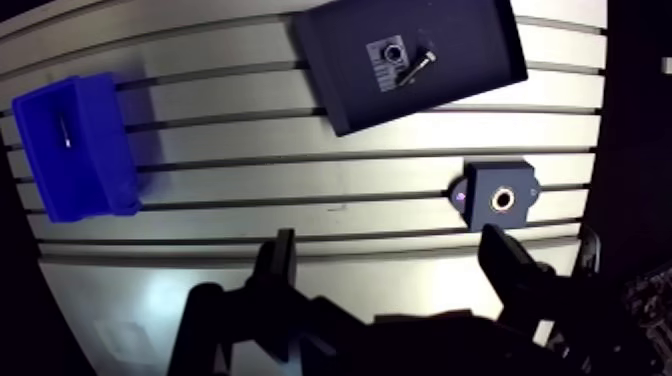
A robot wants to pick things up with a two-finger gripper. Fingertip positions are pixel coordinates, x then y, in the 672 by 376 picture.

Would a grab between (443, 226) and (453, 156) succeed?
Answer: No

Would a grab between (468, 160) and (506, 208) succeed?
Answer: No

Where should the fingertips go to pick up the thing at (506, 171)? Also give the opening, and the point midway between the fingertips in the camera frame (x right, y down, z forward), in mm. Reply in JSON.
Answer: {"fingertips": [[493, 221], [499, 152]], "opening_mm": 87, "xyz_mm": [203, -4, 413]}

